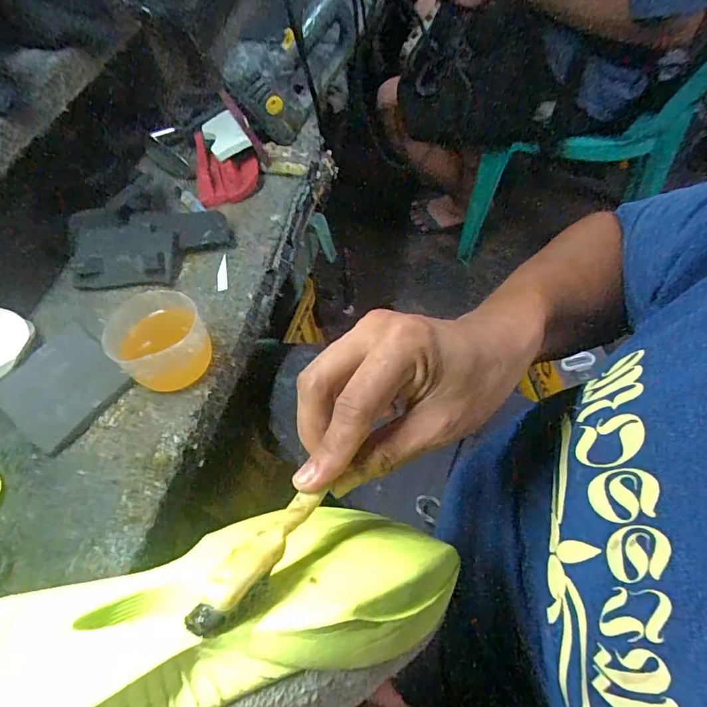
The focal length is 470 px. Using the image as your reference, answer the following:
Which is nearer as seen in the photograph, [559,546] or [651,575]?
[651,575]

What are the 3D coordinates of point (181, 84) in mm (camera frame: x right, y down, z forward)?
(-249, -390, 678)

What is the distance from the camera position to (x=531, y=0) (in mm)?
763

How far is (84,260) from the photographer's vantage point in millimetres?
590

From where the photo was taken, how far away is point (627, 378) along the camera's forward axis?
11.01 inches

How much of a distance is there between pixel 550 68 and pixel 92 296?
0.88m

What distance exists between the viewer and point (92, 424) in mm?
520

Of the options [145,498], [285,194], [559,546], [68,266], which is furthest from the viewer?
[285,194]

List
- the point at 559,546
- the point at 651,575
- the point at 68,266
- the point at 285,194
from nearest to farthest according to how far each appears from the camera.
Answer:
the point at 651,575 → the point at 559,546 → the point at 68,266 → the point at 285,194

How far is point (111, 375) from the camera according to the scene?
1.714 feet

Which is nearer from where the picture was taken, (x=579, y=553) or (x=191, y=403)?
(x=579, y=553)

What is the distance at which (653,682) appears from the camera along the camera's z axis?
0.21 m

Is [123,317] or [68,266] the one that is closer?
[123,317]

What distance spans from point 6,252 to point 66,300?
8.1 centimetres

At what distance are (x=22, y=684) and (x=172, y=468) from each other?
1.202 ft

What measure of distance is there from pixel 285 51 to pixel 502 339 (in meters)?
0.64

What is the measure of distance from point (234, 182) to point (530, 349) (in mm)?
532

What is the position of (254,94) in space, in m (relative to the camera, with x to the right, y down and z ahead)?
(-0.148, -0.385, 0.697)

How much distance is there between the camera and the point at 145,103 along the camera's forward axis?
2.246 feet

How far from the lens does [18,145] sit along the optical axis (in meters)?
0.51

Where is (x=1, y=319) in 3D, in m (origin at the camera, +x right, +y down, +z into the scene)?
(-0.417, -0.041, 0.555)

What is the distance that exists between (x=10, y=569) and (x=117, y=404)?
0.18 metres

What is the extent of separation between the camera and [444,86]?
92.2cm
